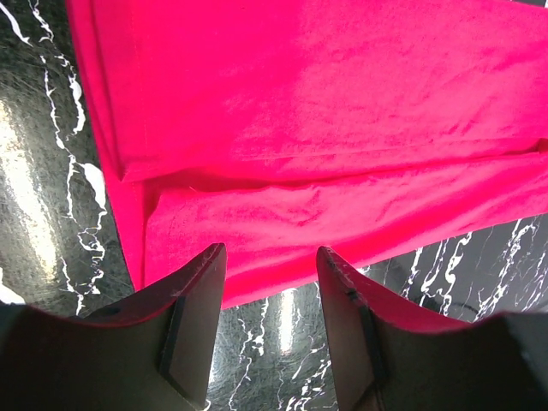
Give the straight-line distance between the pink cloth seen at (275, 128) and the tool tip. Answer in cm. A rough figure will do. Leave out the unit.
=> 9
